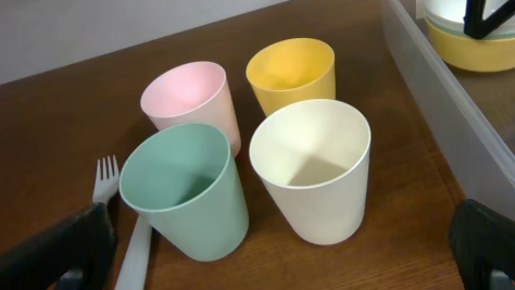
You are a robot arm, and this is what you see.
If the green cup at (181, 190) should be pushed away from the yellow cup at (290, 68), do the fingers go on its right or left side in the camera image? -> Right
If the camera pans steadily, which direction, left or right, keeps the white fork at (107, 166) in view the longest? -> Left
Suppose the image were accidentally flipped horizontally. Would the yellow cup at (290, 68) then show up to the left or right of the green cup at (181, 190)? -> Left
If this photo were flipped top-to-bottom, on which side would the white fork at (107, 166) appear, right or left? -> Left
